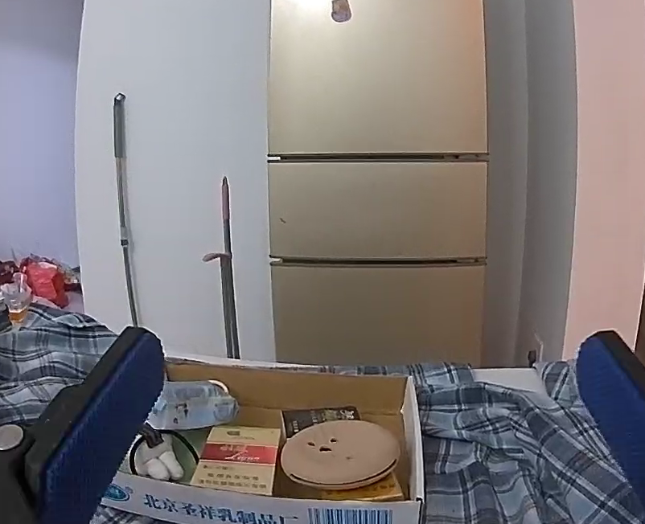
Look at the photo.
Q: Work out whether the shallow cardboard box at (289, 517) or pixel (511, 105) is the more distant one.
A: Pixel (511, 105)
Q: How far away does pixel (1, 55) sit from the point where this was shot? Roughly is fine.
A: ~2.6 meters
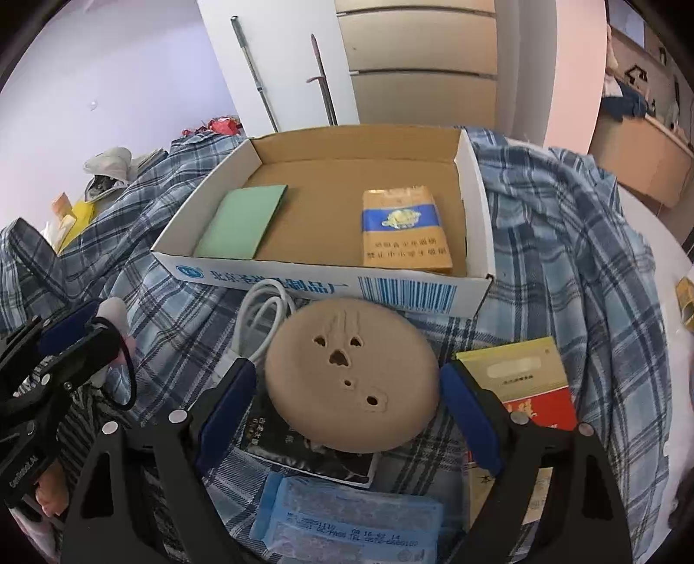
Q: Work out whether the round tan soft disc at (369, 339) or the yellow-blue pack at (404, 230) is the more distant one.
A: The yellow-blue pack
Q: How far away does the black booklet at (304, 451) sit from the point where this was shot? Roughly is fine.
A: ~0.1 meters
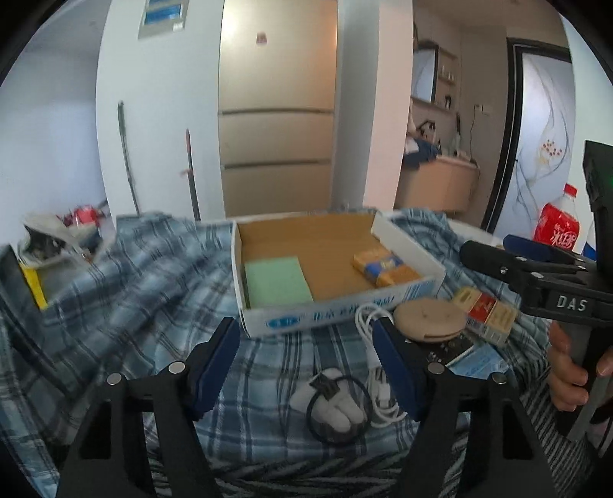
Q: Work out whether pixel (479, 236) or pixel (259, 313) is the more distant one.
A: Pixel (479, 236)
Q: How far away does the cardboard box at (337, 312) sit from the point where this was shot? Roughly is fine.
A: ~0.2 meters
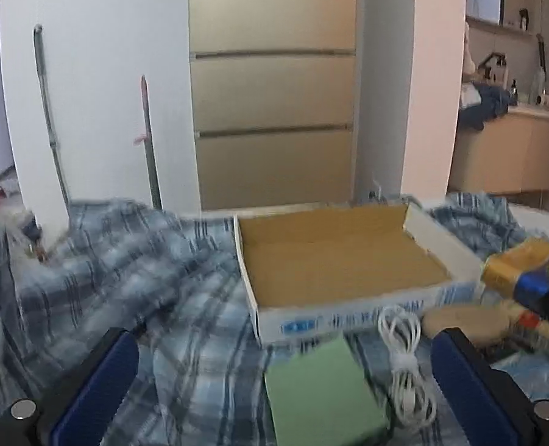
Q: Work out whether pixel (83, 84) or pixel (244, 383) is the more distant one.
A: Pixel (83, 84)
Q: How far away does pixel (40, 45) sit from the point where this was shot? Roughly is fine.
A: ~1.3 meters
